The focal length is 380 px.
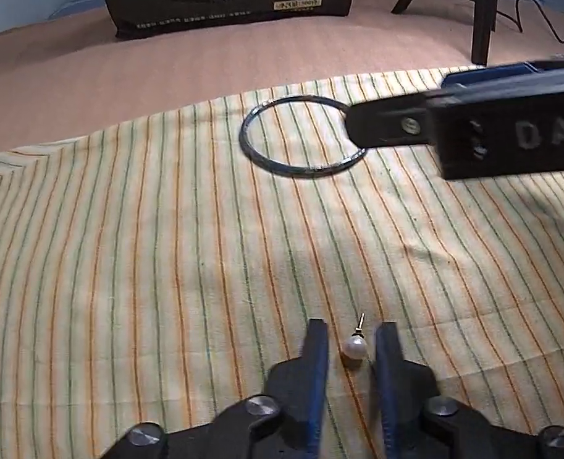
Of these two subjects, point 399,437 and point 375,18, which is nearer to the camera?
point 399,437

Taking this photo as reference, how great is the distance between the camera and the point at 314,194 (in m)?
0.171

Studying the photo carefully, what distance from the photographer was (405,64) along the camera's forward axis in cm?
25.9

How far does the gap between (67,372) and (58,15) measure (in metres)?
0.606

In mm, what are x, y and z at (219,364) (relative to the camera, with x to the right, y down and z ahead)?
(-22, 45, 123)

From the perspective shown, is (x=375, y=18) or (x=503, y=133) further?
(x=375, y=18)

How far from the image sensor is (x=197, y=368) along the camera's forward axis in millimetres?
122

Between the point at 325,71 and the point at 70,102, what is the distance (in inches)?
7.38

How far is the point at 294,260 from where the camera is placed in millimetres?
149

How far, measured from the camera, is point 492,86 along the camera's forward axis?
2.88 inches

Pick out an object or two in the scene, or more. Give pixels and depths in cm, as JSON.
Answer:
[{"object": "striped cloth", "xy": [99, 278], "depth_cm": 14.3}]

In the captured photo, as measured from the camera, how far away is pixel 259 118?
20.9cm

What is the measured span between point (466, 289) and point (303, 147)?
4.14 inches

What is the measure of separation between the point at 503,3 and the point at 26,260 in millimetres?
611

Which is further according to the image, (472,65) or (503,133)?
(472,65)

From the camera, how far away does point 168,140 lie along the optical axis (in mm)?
197

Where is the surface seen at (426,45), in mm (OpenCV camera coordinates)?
(120, -163, 289)

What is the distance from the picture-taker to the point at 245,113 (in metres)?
0.211
